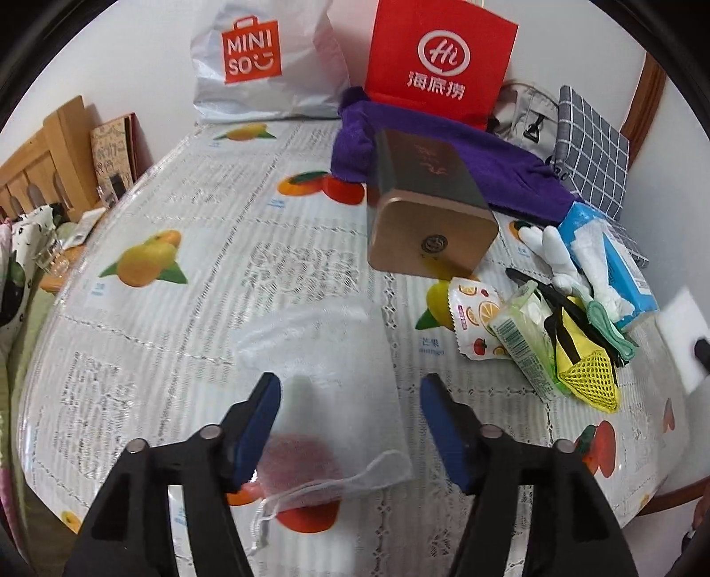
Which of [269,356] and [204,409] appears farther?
[269,356]

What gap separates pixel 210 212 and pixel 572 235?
397 mm

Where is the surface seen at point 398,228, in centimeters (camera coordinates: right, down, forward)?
(2.9, -4.8, 16.0)

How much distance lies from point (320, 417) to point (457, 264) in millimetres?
137

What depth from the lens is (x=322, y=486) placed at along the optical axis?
4.44 inches

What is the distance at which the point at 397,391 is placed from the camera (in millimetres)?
146

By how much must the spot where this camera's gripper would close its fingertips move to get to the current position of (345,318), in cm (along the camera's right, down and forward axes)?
(-0.3, -2.9, 3.7)

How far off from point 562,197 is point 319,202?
36.5 cm

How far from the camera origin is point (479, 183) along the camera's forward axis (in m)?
0.244

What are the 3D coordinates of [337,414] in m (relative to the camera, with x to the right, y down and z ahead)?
(-0.007, 0.055, 0.135)

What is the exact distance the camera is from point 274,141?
0.955ft

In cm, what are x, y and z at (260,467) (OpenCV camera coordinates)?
(-4.5, 7.9, 11.3)

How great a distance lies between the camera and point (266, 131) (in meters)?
0.305

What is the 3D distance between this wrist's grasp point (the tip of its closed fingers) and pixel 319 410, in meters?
0.024

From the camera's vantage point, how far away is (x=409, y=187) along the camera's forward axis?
151mm

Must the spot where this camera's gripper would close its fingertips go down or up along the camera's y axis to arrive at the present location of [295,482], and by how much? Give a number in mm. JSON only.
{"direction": "down", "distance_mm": 50}

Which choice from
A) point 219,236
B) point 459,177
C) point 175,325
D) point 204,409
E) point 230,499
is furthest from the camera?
point 219,236

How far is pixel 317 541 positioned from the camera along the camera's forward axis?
9.6cm

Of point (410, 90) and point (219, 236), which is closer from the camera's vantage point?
point (219, 236)

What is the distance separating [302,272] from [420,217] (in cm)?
8.6

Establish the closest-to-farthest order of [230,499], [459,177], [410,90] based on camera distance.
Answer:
1. [230,499]
2. [459,177]
3. [410,90]

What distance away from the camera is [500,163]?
353 mm

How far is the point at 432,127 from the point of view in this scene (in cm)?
35.5

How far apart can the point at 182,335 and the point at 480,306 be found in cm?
20.0

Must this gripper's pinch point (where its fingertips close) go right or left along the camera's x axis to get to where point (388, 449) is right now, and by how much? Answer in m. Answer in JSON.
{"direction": "right", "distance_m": 0.020}

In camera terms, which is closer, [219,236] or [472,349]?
[472,349]

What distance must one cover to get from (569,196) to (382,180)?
0.359 meters
